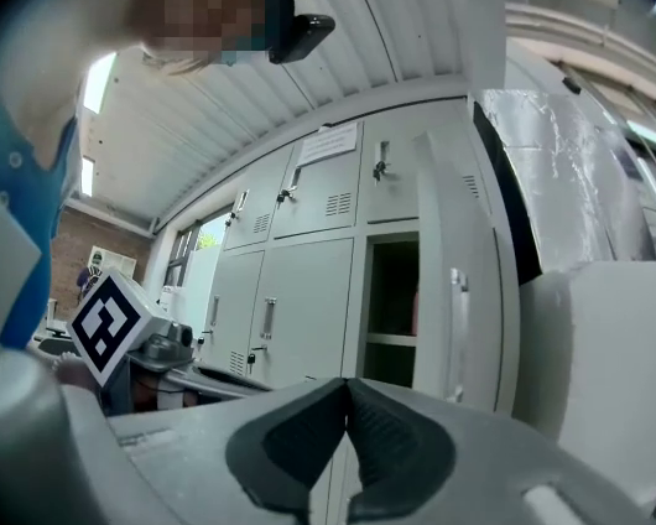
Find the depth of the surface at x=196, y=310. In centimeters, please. It's 213.7 centimeters away.
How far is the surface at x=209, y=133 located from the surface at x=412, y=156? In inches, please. Straight line: 93.9 inches.
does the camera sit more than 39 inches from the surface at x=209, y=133 Yes.
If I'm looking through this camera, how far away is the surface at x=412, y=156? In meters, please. Around 0.425 meters.
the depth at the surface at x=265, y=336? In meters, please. It's about 0.464 meters away.
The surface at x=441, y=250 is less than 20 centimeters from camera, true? Yes.
